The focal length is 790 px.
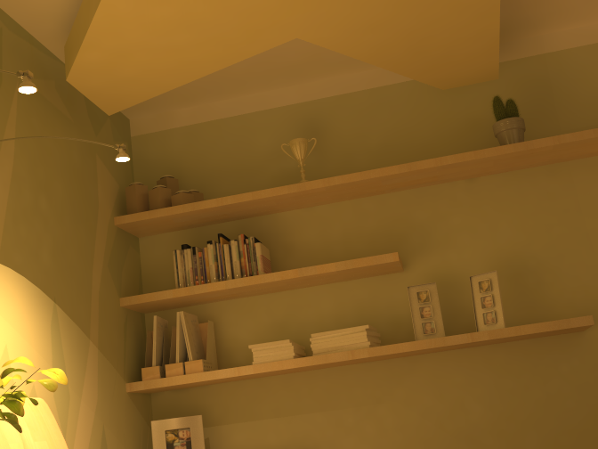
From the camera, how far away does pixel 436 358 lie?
145 inches

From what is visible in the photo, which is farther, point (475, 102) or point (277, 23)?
point (475, 102)

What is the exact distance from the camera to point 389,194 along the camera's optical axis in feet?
12.8

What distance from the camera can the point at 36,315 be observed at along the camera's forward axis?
295 centimetres

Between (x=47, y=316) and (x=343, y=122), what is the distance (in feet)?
5.86

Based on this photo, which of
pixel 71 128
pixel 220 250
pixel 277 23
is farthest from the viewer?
pixel 220 250

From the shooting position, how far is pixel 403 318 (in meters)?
3.75

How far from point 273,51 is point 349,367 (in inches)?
60.6

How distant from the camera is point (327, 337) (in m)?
3.58

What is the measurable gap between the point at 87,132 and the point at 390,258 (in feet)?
5.01

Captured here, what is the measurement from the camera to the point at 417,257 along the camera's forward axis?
3.80 meters

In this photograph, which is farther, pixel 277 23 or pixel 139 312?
pixel 139 312

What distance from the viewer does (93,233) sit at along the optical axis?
3.58 metres

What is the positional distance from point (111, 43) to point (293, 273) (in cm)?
129

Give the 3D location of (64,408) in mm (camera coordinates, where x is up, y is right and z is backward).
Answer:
(-709, -904, -3042)

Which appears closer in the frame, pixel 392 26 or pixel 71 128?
pixel 392 26

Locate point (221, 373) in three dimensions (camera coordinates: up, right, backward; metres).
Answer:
(-0.67, -0.35, -3.56)

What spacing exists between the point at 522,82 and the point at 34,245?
242 cm

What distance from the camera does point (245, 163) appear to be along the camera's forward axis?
4091 mm

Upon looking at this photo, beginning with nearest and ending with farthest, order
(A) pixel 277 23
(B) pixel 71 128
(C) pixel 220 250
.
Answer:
1. (A) pixel 277 23
2. (B) pixel 71 128
3. (C) pixel 220 250

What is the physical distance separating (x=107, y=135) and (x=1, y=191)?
1.13m

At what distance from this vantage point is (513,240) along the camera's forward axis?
3.73 metres

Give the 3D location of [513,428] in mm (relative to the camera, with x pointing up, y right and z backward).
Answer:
(-916, 960, -3547)
